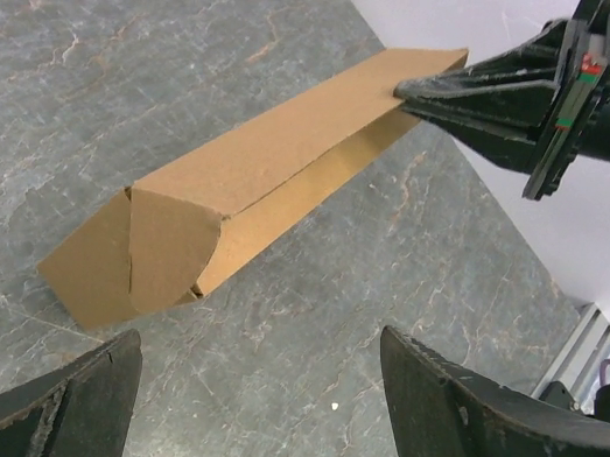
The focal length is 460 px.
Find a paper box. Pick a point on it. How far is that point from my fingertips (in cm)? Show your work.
Where the fingertips would meet: pixel (258, 340), depth ≈ 14.9 cm
Paper box: pixel (180, 232), depth ≈ 19.3 cm
Ahead = object depth − fingertip depth = 19.3 − 14.9 = 4.4 cm
Right of the fingertips ≈ -3.4 cm
Down from the fingertips ≈ -4.0 cm
Distance = √(ahead² + right² + down²) = √(4.4² + (-3.4)² + (-4.0)²) = 6.8 cm
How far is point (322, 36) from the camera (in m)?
0.660
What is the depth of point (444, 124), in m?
0.255
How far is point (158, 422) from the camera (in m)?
0.351
